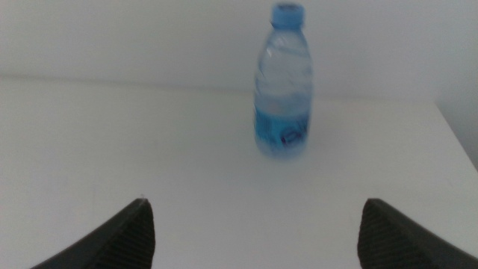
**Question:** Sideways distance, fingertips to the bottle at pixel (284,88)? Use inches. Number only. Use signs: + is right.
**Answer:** 1.7

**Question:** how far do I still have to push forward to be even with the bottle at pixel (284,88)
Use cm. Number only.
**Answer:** 25.4

